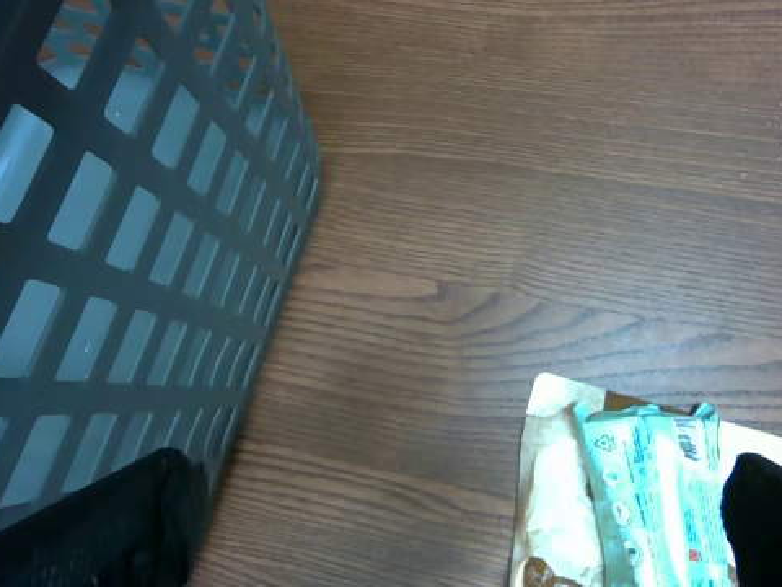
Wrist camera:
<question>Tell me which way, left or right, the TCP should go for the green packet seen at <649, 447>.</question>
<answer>right</answer>
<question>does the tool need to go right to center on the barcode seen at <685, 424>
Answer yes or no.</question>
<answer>Yes.</answer>
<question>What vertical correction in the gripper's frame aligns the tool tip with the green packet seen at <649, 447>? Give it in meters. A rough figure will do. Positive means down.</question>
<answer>0.13</answer>
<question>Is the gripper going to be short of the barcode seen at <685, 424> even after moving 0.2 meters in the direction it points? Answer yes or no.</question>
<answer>No.</answer>
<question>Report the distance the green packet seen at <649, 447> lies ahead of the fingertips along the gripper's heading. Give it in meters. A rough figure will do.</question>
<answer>0.15</answer>
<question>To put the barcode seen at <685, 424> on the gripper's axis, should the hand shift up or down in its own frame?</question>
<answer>down</answer>
